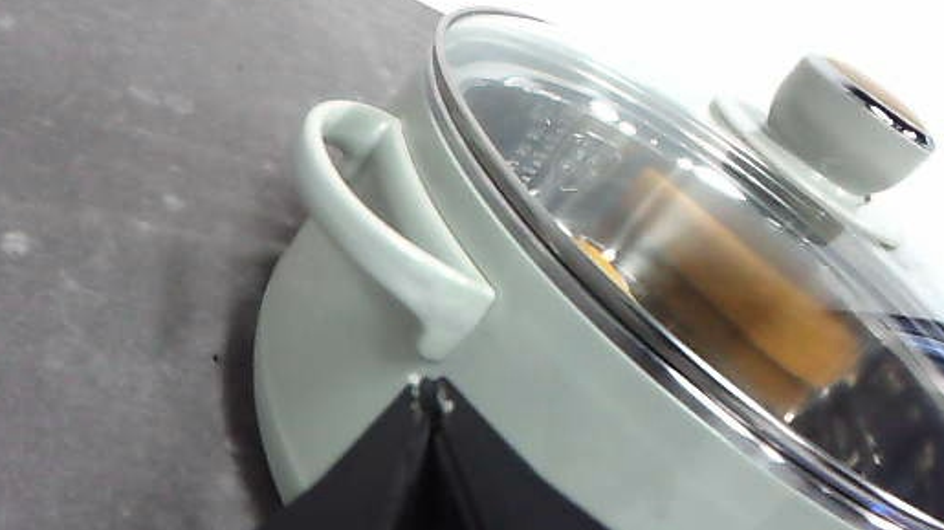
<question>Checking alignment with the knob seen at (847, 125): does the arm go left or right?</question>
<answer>Right</answer>
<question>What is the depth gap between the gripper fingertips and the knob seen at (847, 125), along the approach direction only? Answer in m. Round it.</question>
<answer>0.11 m</answer>
